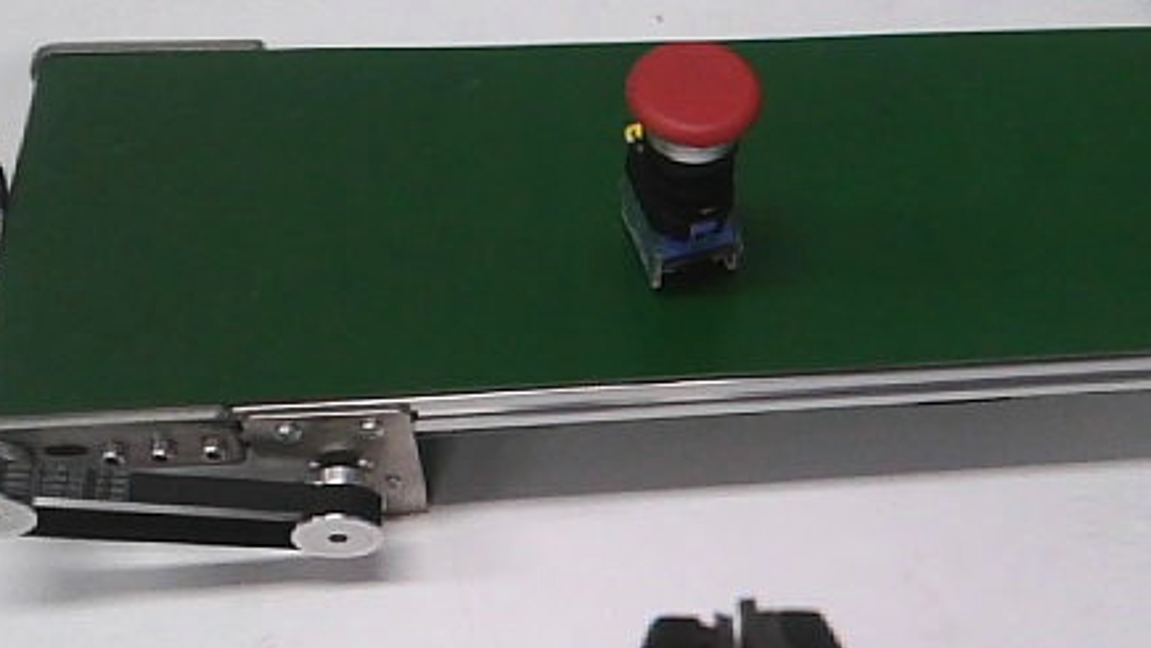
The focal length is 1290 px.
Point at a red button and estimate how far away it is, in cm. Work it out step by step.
Location: (694, 91)
Edge pixels: (628, 95), (760, 95)
Apparent size = 760 − 628 = 132 px
Real size ≈ 3.7 cm
Distance from the camera = focal length × real size / apparent size = 1290 × 3.7 / 132 = 36.2 cm
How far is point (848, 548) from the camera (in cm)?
45.0
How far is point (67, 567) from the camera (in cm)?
42.8
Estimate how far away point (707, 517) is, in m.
0.45
